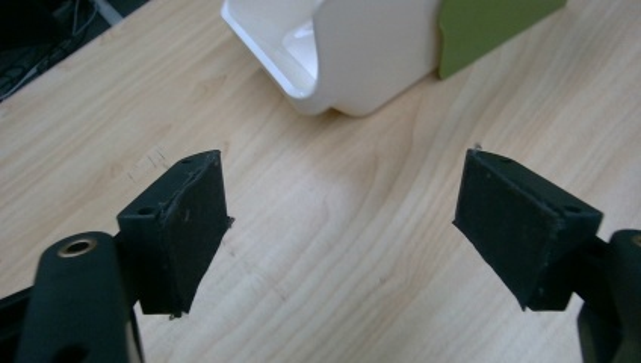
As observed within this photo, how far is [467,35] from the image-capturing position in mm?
235

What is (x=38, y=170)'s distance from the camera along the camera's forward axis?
0.952 ft

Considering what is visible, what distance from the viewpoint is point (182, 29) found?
1.155 feet

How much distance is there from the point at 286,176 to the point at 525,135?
169mm

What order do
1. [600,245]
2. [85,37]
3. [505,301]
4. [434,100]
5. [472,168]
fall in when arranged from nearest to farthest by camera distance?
[600,245] → [472,168] → [505,301] → [434,100] → [85,37]

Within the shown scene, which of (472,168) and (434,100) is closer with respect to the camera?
(472,168)

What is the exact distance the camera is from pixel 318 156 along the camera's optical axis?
0.244 metres

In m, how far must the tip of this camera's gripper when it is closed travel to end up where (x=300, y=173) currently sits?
0.131

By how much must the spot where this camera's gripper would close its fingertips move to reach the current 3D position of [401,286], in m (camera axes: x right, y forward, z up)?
(0.038, 0.082, -0.060)

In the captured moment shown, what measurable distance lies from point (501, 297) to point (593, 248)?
0.130 m

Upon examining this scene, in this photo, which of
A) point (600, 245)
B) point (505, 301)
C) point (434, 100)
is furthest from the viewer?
point (434, 100)

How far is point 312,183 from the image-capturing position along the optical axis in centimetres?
23.4

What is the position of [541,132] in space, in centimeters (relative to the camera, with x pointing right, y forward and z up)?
(15.2, 22.4, 3.4)

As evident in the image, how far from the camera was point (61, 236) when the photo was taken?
0.825 feet

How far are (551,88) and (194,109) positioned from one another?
28.5 centimetres

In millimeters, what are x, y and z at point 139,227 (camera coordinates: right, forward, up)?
(-38, 68, -10)

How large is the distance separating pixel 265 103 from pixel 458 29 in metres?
0.157

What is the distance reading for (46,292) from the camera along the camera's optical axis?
5.5cm

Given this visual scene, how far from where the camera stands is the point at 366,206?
219mm

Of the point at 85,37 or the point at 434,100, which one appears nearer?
the point at 434,100

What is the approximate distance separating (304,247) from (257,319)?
5.2 cm

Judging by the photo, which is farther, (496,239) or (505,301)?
(505,301)

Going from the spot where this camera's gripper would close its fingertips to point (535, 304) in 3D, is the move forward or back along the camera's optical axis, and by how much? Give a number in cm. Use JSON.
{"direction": "back", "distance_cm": 3.6}

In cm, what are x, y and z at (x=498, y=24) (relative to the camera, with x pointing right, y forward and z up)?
(13.4, 24.5, 11.8)

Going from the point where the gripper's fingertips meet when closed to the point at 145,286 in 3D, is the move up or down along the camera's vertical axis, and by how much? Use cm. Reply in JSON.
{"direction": "down", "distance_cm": 2.1}

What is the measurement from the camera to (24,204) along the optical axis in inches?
10.76
